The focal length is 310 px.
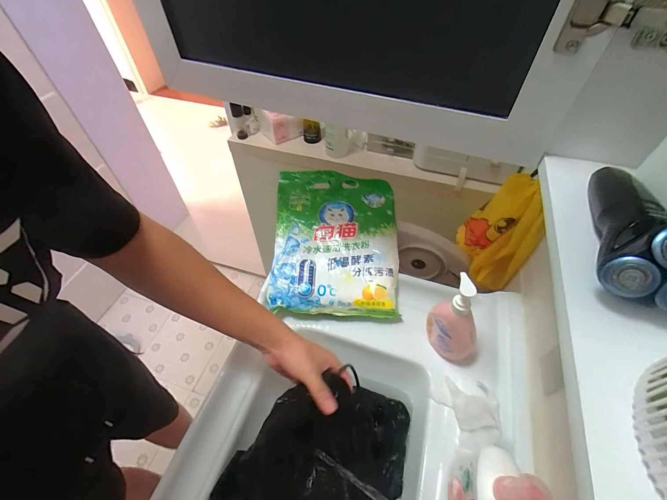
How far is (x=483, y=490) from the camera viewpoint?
363 mm

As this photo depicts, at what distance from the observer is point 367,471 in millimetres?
418

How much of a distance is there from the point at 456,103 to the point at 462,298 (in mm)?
273

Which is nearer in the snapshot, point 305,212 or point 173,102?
point 305,212

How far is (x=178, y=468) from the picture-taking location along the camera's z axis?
1.510 feet

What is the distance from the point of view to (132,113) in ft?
4.47

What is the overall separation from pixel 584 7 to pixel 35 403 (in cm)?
75.6

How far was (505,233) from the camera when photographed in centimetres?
61.4

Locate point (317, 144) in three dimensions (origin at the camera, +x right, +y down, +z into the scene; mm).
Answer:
(-46, -307, 912)

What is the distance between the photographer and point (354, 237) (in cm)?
65.1

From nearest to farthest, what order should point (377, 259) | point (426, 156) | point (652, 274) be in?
point (652, 274)
point (377, 259)
point (426, 156)

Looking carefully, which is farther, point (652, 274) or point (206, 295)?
point (206, 295)

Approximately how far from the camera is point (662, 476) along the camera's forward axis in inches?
7.10

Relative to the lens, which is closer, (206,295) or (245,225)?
(206,295)

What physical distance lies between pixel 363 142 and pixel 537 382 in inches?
27.18

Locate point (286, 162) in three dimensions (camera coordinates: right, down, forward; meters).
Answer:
(-0.134, -0.250, 0.897)

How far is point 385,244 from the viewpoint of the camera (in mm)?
641

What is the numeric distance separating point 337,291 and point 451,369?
0.25 m

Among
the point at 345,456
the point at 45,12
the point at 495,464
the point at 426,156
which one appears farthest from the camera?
the point at 45,12

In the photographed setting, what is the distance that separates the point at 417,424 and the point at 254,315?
341 millimetres

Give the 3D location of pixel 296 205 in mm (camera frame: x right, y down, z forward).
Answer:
(-82, -98, 696)

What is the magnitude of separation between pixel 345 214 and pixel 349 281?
0.15 meters

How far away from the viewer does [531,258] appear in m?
0.58
